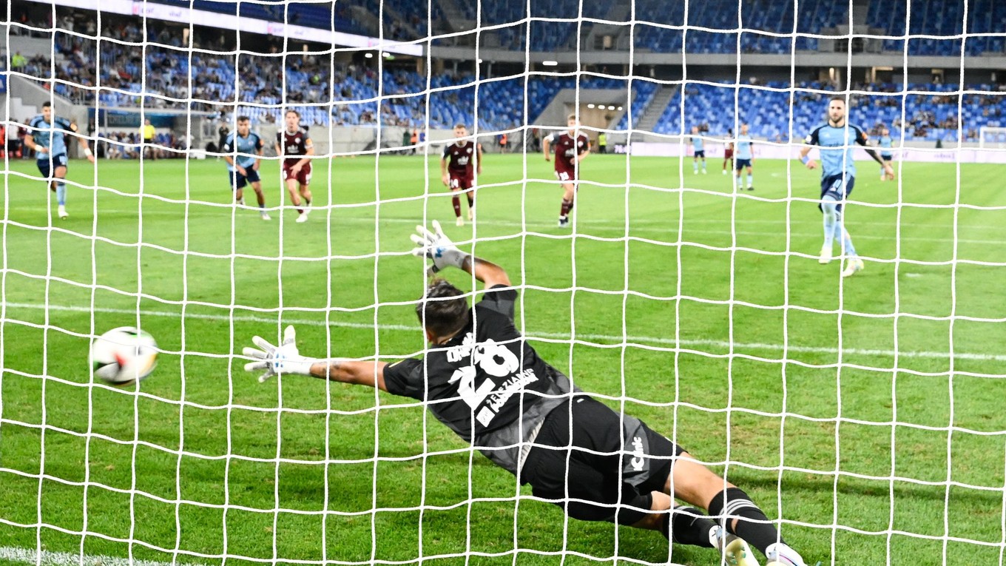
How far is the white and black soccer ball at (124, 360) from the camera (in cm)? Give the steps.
Edge pixels: (90, 352), (158, 352)
Real size ≈ 31.3 cm
Apparent size = 158 - 90 = 68 px
Focal length ≈ 1050 px
Distance = focal length × real size / apparent size = 1050 × 31.3 / 68 = 483.3 cm
